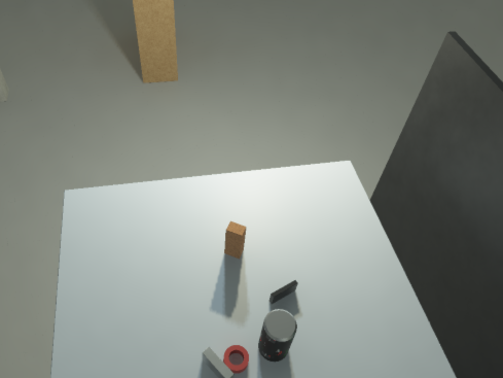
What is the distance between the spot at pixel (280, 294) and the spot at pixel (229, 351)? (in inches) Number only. 7
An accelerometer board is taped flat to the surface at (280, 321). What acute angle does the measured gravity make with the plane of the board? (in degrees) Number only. 90
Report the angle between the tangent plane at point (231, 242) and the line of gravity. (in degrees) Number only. 0
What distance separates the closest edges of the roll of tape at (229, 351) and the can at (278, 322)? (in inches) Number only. 1
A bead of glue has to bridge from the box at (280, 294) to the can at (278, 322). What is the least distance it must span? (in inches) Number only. 3
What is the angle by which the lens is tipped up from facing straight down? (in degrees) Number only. 41
